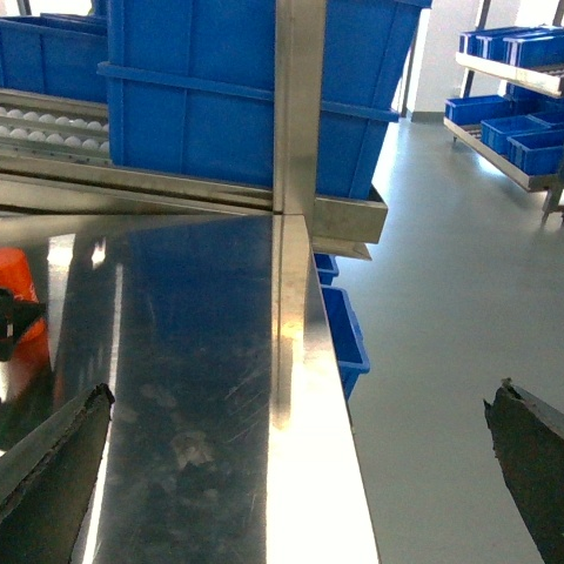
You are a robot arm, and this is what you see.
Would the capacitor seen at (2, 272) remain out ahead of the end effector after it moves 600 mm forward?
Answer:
no
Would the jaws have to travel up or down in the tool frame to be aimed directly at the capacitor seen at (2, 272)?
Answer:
It's down in the gripper's frame.
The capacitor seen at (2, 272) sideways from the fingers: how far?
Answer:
Looks like 23.6 cm to the left.
